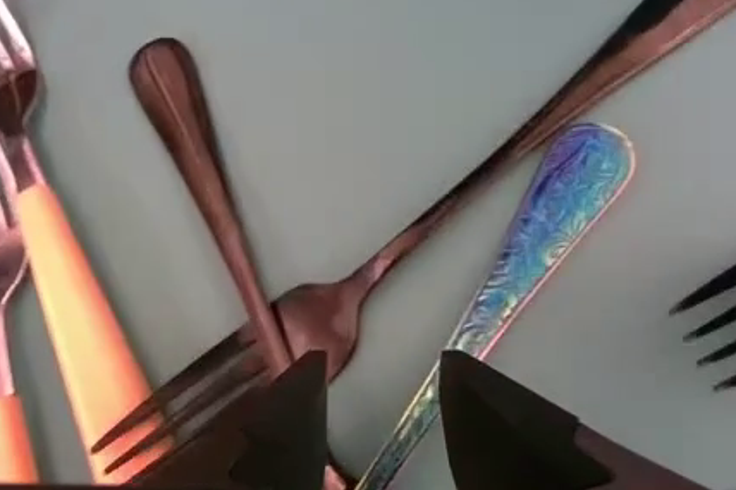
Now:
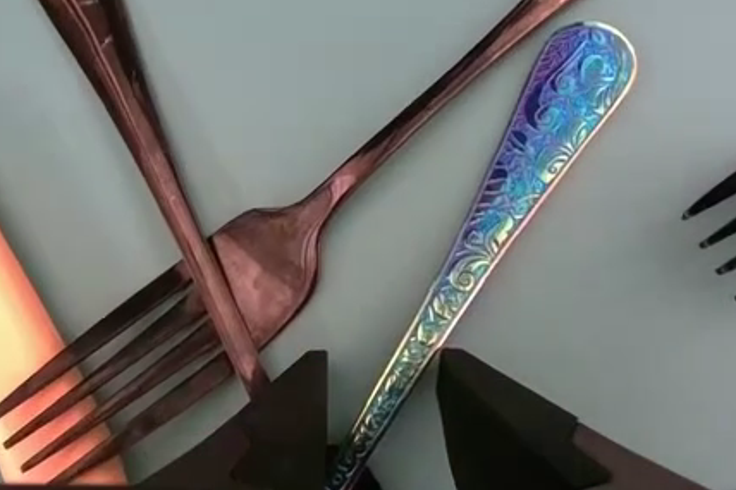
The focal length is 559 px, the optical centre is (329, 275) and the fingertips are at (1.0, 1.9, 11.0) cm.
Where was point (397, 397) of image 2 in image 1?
[412, 442]
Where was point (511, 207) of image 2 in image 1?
[515, 286]
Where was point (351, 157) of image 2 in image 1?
[390, 241]
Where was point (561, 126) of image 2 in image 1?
[563, 215]
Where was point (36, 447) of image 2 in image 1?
[127, 475]
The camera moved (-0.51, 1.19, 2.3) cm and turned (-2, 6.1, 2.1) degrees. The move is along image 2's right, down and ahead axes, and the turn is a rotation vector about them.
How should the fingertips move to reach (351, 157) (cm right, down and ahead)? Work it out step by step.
Match in image 1: (390, 241)
Lens distortion: small
Corrected for the turn = (390, 241) rotated by (2, -6.1, -2.1) degrees = (329, 220)
Shift in y = 220 − 157 = 63 px
Pixels from centre = 220 − 275 = -55 px
Depth = (focal length × move down − pixels from centre × move ahead) / shift = (559 × 1.19 − (-55) × 2.3) / 63 = (665.21 − (-126.5)) / 63 = 791.71 / 63 = 12.6 cm
Right of the camera = (x − centre x) × depth / focal length = (351 − 329) × 12.6 / 559 = 0.5 cm
Down from the camera = (y − centre y) × depth / focal length = (157 − 275) × 12.6 / 559 = -2.7 cm
Offset = (right, down, depth) − fingertips = (0.5, -2.7, 12.6) − (1.0, 1.9, 11.0) = (-0.5, -4.6, 1.6) cm
Between the fingers? no
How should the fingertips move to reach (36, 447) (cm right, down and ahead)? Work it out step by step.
Match in image 1: (127, 475)
Lens distortion: small
Corrected for the turn = (127, 475) rotated by (2, -6.1, -2.1) degrees = (67, 470)
Shift in x = 67 − 36 = 31 px
Pixels from centre = 67 − 329 = -262 px
Depth = (focal length × move right − pixels from centre × move ahead) / shift = (559 × (-0.51) − (-262) × 2.3) / 31 = (-285.09 − (-602.6)) / 31 = 317.51 / 31 = 10.2 cm
Right of the camera = (x − centre x) × depth / focal length = (36 − 329) × 10.2 / 559 = -5.3 cm
Down from the camera = (y − centre y) × depth / focal length = (447 − 275) × 10.2 / 559 = 3.1 cm
Offset = (right, down, depth) − fingertips = (-5.3, 3.1, 10.2) − (1.0, 1.9, 11.0) = (-6.3, 1.2, -0.8) cm
Between the fingers? no
